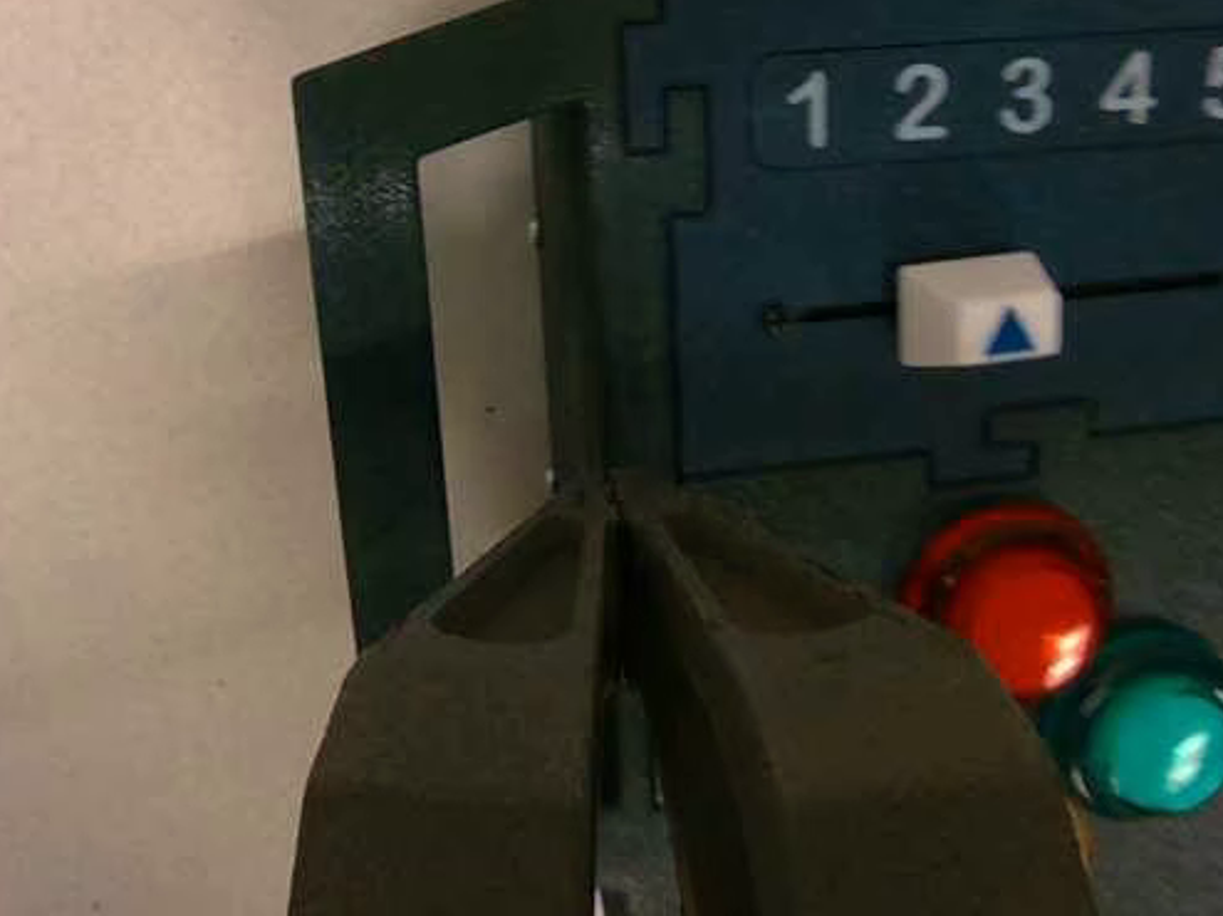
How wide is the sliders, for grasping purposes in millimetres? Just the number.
21
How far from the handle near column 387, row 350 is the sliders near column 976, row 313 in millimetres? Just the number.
77
